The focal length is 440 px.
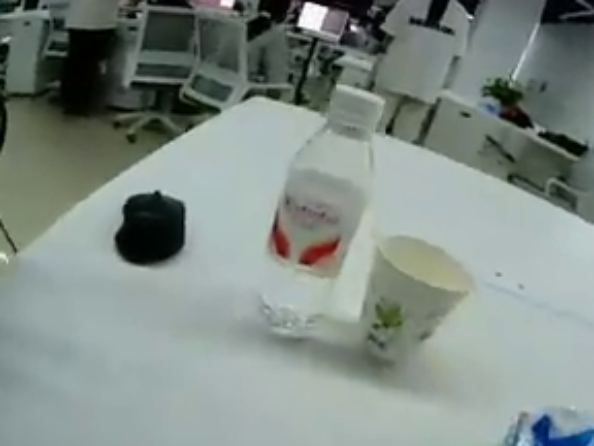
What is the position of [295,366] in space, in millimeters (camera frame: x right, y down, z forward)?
(-2, 98, 289)

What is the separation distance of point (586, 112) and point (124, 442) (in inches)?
226.10

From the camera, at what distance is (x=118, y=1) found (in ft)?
8.495

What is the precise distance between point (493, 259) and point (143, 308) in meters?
0.457

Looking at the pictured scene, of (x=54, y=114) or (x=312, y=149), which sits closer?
(x=312, y=149)

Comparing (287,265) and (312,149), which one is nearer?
(312,149)

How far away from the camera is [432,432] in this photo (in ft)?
0.846

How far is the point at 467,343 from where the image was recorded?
362 mm

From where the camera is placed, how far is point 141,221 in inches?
13.91

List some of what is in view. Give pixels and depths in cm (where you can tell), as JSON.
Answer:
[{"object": "clear water bottle", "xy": [318, 217]}, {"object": "white table", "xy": [106, 416], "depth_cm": 21.7}, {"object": "paper cup", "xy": [411, 294], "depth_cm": 27.8}]

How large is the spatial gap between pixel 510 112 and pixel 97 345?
150.57 inches

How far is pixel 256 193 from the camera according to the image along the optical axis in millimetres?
533

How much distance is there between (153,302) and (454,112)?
10.207 feet

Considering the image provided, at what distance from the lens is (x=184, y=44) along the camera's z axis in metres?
2.648

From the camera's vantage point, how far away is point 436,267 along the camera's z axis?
12.42 inches

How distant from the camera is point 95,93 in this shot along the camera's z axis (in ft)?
9.717

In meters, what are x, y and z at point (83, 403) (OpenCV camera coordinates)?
(-0.131, 0.096, 0.220)

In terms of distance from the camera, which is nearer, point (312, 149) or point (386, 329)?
point (312, 149)
